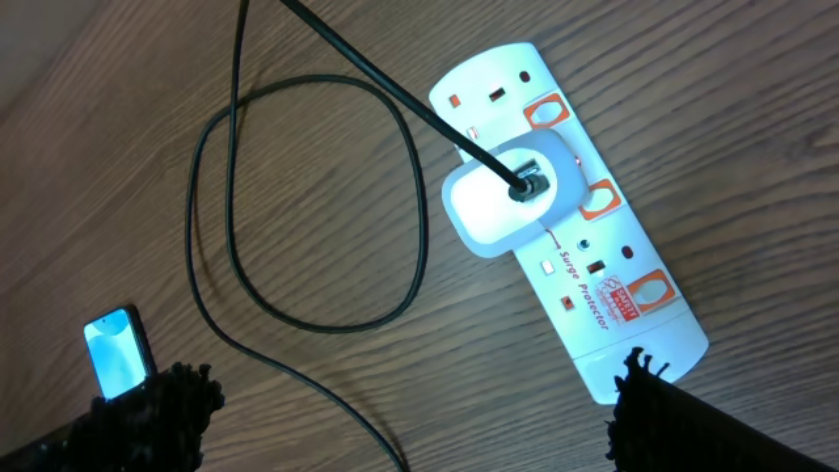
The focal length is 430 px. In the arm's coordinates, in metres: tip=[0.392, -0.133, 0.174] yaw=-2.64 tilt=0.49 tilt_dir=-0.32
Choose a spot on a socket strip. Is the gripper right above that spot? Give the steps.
Socket strip: pixel (576, 268)
Going straight down, the gripper lands at: (518, 269)
Gap right in the picture: about 0.033 m
Gap up in the picture: about 0.007 m
Picture right, in the arm's axes = (cos(yaw), sin(yaw)) = (cos(-2.64), sin(-2.64)) = (-0.877, -0.481)
Picture up, in the arm's axes = (-sin(yaw), cos(yaw)) = (0.481, -0.877)
Move = gap right * picture right + gap up * picture up = 0.033 * (-0.877, -0.481) + 0.007 * (0.481, -0.877) = (-0.026, -0.022) m
Target = tip + move = (0.392, -0.133) + (-0.026, -0.022) = (0.366, -0.155) m
Length of the move = sqrt((-0.026)^2 + (-0.022)^2) = 0.034 m
Lined up (within 0.02 m)? 0.034 >= 0.02, so no
